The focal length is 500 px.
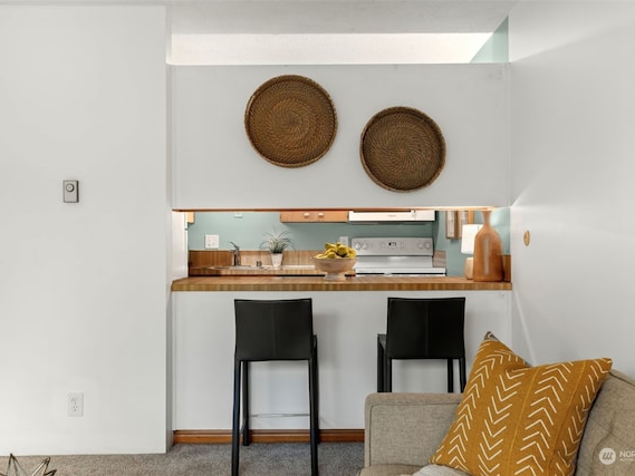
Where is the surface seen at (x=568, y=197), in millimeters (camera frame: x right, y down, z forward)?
(1088, -174, 2129)

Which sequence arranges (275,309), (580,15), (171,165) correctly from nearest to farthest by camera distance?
(580,15), (275,309), (171,165)

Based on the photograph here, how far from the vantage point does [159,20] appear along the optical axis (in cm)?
280

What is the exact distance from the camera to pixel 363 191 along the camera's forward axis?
2.98m

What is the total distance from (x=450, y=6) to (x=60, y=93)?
2.29 metres

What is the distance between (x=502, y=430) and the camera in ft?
4.79

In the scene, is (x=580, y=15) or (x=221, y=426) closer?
(x=580, y=15)

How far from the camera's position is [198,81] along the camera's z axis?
2952mm

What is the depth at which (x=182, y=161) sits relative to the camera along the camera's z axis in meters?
2.95

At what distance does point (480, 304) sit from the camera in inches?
115

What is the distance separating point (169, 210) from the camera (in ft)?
9.45

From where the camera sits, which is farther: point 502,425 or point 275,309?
point 275,309

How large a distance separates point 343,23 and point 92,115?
1625mm

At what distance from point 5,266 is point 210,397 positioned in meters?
1.37

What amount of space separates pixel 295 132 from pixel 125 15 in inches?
45.0

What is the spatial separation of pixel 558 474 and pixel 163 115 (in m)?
2.51

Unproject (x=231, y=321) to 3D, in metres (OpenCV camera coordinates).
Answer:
(-0.51, 0.50, 2.94)

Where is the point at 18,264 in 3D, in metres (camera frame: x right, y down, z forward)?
(-1.68, 0.15, 2.80)

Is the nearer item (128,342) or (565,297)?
(565,297)

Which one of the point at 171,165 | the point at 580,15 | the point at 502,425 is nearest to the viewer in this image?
the point at 502,425

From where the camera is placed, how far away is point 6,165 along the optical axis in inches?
110

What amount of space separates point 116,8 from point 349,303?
2141mm

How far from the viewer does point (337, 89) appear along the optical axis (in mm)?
2979
